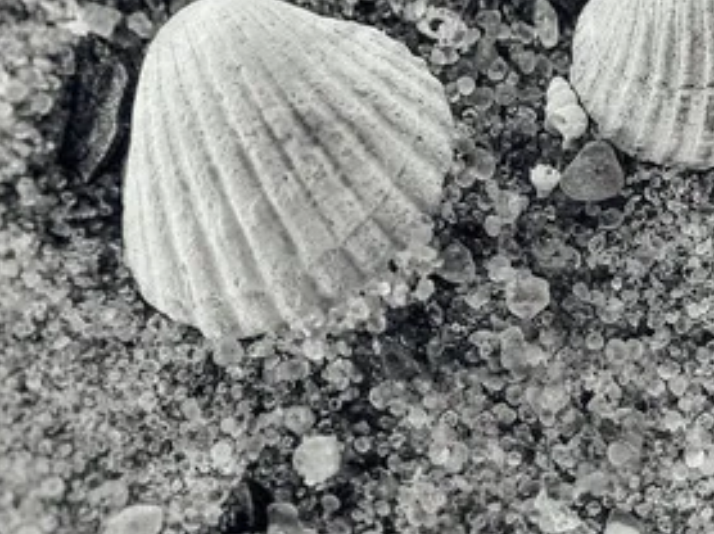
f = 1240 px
- How far is the small stone @ x=93, y=111 from where the picture was taken?
- The small stone @ x=93, y=111 lies at roughly 0.063 m from the camera.
- Please tell me the depth of the large seashell @ x=276, y=165 as seen from the camera.
- The depth of the large seashell @ x=276, y=165 is 0.062 m.
- What is the distance between the camera and the surface at x=373, y=388?
- The depth at the surface at x=373, y=388 is 0.063 m.
- How far does the surface at x=281, y=299 lie from the point of view of this shot?
- The depth at the surface at x=281, y=299 is 0.063 m.
